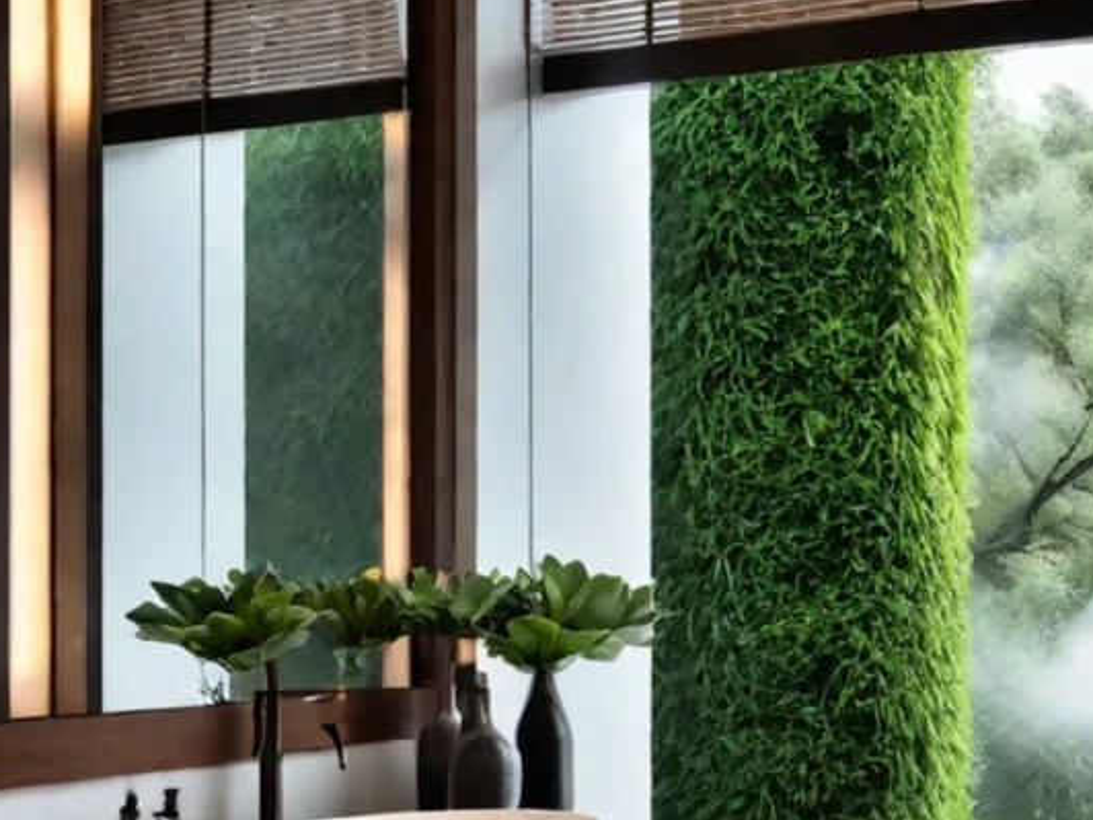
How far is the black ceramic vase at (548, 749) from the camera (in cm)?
286.3
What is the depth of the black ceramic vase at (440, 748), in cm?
279.9
